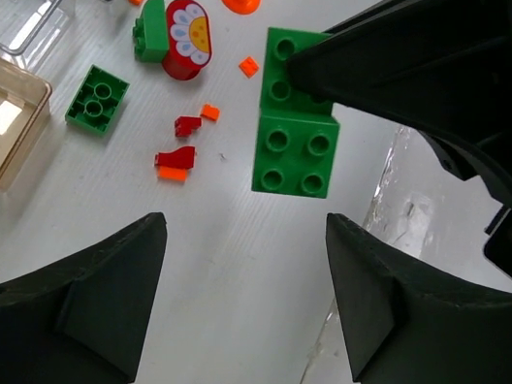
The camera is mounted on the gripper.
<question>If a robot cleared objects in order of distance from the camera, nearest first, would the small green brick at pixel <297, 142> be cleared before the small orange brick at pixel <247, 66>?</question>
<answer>yes</answer>
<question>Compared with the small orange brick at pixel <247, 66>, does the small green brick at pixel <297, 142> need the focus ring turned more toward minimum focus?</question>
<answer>yes</answer>
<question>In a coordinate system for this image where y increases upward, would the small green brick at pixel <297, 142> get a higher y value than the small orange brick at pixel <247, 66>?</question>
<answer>no</answer>
